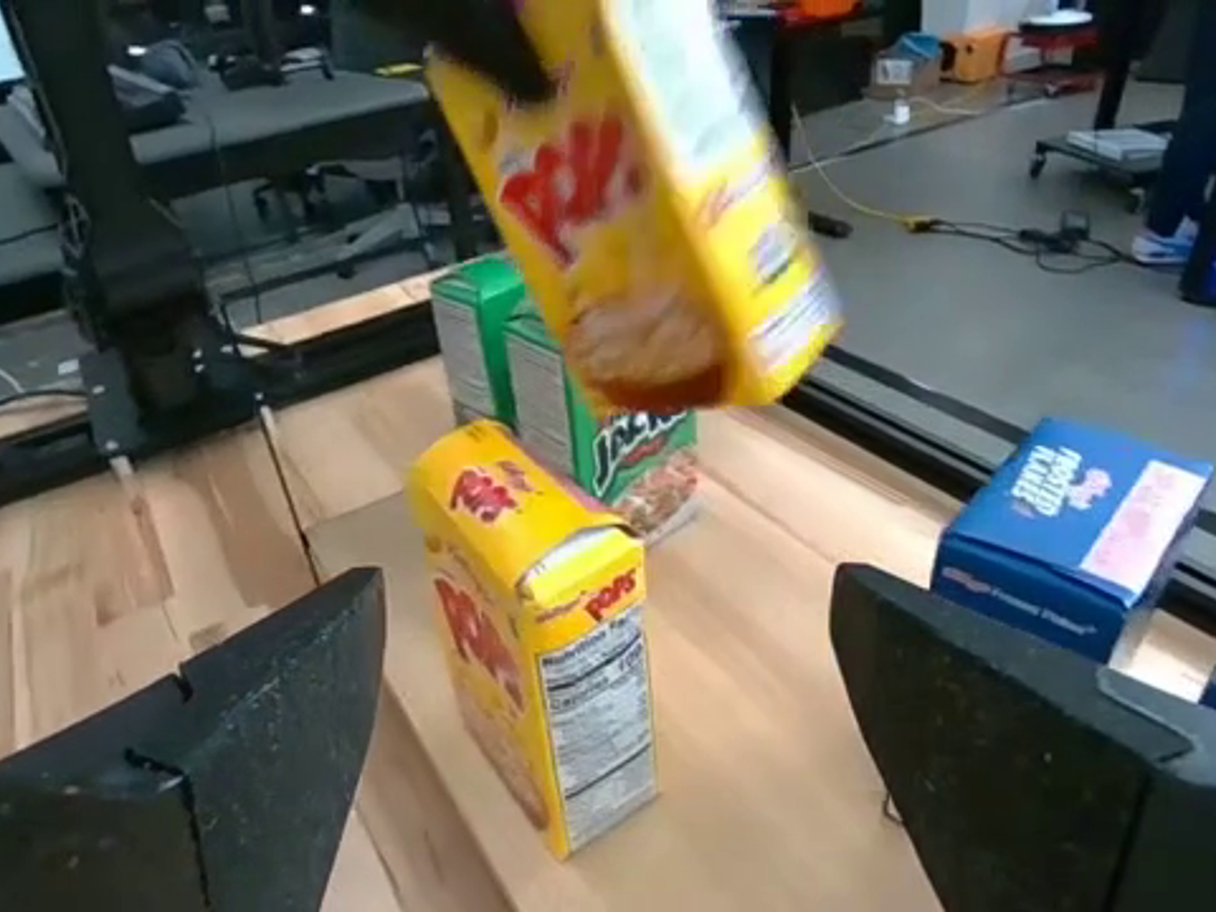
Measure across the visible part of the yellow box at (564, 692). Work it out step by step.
Actual size: about 13.7 cm
Endpoints: (504, 431), (597, 834)
Apparent size = sqrt((597 - 504)^2 + (834 - 431)^2) = 414 px
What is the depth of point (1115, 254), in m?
2.945
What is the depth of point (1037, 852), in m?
0.069
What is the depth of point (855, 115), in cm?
493.7
